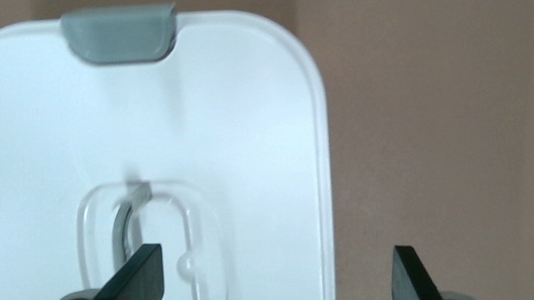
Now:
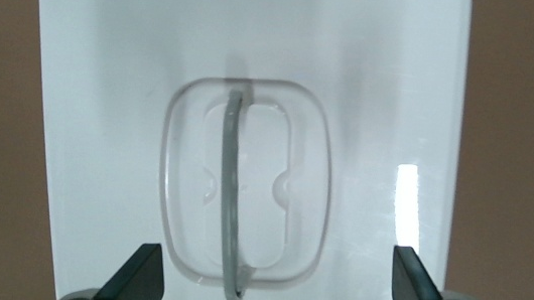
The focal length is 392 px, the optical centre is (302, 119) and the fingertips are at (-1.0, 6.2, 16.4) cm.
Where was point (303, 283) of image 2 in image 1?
out of view
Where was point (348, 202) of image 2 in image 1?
[243, 271]
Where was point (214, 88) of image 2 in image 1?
[116, 190]
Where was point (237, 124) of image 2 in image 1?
[138, 217]
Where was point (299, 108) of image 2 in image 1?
[191, 198]
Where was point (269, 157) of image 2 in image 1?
[170, 242]
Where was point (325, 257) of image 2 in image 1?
out of view
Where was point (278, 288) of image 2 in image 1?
out of view
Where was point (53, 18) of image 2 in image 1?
out of view
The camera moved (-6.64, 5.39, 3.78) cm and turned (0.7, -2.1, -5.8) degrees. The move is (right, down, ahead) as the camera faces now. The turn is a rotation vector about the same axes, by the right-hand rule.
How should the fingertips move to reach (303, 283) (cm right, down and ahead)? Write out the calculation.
Match in image 1: out of view, so can't triangulate
Depth ≈ 23.6 cm
Right of the camera = (x − centre x) × depth / focal length = (303 − 302) × 23.6 / 392 = 0.1 cm
Down from the camera = (y − centre y) × depth / focal length = (283 − 119) × 23.6 / 392 = 9.9 cm
From the fingertips = (right, down, depth) − fingertips = (0.1, 9.9, 23.6) − (-1.0, 6.2, 16.4) = (1.1, 3.7, 7.2) cm
Would the fingertips close on that exact spot? no
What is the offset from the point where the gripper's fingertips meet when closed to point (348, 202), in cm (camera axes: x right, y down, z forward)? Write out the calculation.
Match in image 1: (243, 271)
Lens distortion: small
Without the rotation = (243, 271) rotated by (-0.7, 2.1, 5.8) degrees = (242, 270)
Parallax in x = 242 − 348 = -106 px
Pixels from centre = 242 − 302 = -60 px
Depth = (focal length × move right − pixels from centre × move ahead) / parallax = (392 × (-6.64) − (-60) × 3.78) / (-106) = (-2602.88 − (-226.8)) / (-106) = -2376.08 / (-106) = 22.4 cm
Right of the camera = (x − centre x) × depth / focal length = (348 − 302) × 22.4 / 392 = 2.6 cm
Down from the camera = (y − centre y) × depth / focal length = (202 − 119) × 22.4 / 392 = 4.7 cm
From the fingertips = (right, down, depth) − fingertips = (2.6, 4.7, 22.4) − (-1.0, 6.2, 16.4) = (3.6, -1.5, 6.0) cm
Would the fingertips close on that exact spot? no
